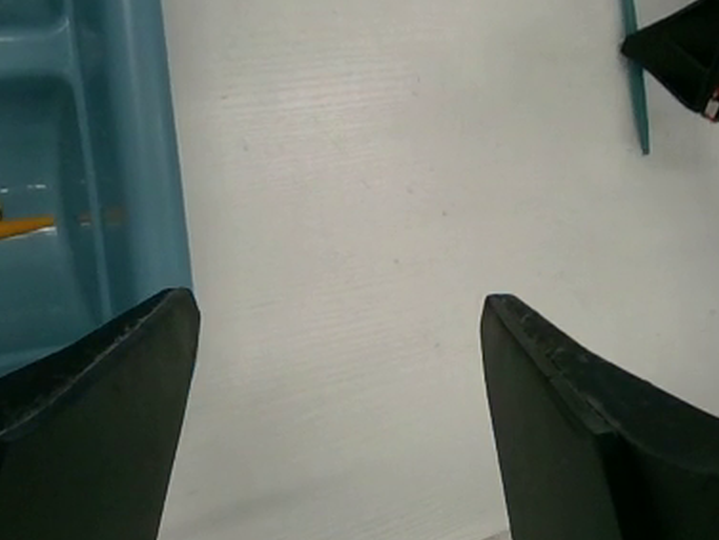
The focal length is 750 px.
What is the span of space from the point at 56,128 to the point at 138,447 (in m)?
0.22

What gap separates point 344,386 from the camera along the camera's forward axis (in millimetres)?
395

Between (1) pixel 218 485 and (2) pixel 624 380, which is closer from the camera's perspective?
(2) pixel 624 380

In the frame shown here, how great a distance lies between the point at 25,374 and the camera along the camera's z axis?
99 mm

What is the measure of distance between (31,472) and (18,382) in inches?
0.76

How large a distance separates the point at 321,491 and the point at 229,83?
8.35 inches

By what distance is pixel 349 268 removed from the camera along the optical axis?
1.280 ft

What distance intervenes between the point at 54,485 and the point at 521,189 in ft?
1.24

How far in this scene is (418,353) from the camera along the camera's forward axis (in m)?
0.41

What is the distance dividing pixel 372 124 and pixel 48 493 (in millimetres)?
322

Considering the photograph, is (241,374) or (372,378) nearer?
(241,374)

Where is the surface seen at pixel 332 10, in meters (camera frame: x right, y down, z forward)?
(-0.014, -0.133, 0.373)

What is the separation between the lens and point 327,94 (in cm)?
37.6

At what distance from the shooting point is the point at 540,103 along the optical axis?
1.433 ft

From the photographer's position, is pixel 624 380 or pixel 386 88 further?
pixel 386 88

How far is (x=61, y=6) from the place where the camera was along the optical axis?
0.27m

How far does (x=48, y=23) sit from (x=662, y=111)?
1.245ft

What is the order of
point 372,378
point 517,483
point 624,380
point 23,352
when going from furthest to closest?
point 372,378 > point 23,352 > point 517,483 > point 624,380

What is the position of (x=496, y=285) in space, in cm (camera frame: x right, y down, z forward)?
(8.0, 0.8, 43.3)

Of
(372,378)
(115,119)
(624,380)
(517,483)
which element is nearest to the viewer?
(624,380)

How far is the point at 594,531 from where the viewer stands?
82 millimetres

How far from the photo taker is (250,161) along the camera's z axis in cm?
36.2

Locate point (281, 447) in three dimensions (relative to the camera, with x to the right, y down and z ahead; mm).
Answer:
(-39, 89, 382)
